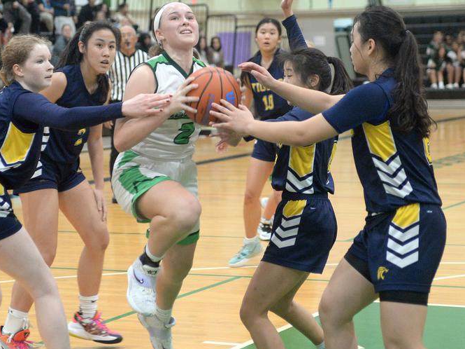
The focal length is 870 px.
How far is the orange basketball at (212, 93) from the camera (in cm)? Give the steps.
Opposite edges: (209, 66), (209, 125)
Physical size ≈ 25.1 cm
Apparent size = 125 − 66 = 59 px
Distance = focal length × physical size / apparent size = 870 × 25.1 / 59 = 370.1 cm
